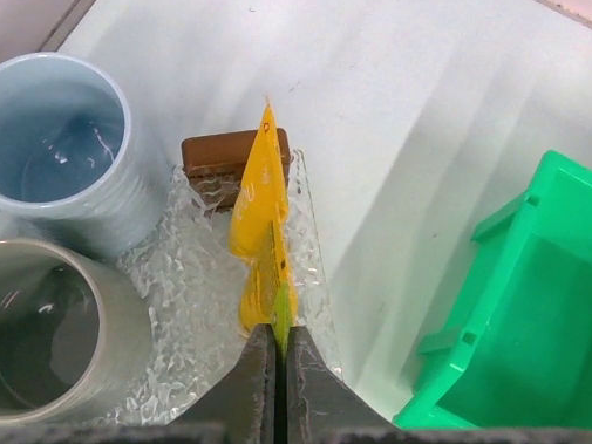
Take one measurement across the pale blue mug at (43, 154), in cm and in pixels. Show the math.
Actual size ≈ 9.3 cm
Edge pixels: (25, 219), (71, 56)
Size in pixels = √((71 - 25)² + (219 - 56)²) = 169 px
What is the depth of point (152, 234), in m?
0.344
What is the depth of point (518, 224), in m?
0.281
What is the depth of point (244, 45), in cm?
38.1
